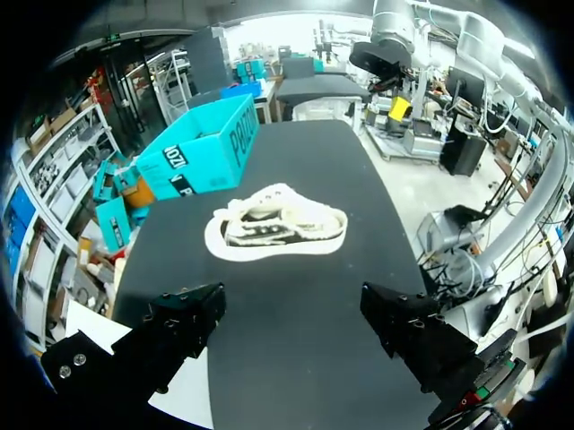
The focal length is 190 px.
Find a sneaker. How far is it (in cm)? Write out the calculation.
Location: (275, 221)
Opposite edges: (206, 227), (346, 215)
Span in pixels = sqrt((346 - 206)**2 + (227 - 215)**2) = 141 px
True span ~ 25.6 cm
Depth = focal length * true span / span in pixels = 190 * 25.6 / 141 = 34.5 cm
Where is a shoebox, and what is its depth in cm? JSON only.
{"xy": [200, 154], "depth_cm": 38.2}
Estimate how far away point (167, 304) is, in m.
0.063
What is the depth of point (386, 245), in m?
0.331
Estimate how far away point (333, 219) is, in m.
0.337
